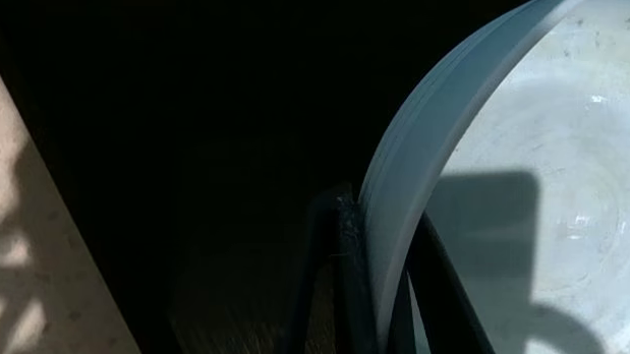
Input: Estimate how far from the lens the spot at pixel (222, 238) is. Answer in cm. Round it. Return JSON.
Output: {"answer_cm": 17}
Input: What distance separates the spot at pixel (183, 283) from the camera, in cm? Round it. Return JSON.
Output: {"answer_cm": 17}
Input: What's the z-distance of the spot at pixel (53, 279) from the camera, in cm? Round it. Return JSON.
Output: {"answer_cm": 17}
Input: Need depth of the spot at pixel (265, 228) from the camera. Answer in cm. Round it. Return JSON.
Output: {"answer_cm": 17}
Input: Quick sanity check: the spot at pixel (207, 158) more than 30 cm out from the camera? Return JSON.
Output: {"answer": false}
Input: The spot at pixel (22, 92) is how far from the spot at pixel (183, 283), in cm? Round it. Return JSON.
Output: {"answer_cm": 6}
